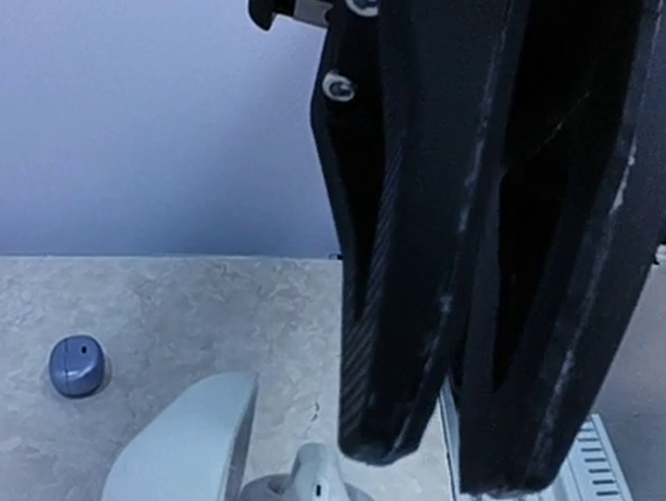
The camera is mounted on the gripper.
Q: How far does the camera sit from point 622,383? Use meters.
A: 0.477 meters
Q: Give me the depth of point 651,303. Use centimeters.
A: 59.2 centimeters
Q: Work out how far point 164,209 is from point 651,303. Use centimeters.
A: 58.2 centimeters
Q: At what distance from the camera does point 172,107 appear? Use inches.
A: 26.9 inches
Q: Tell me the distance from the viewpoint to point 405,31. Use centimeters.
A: 6.0 centimeters
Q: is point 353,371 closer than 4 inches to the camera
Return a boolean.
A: true
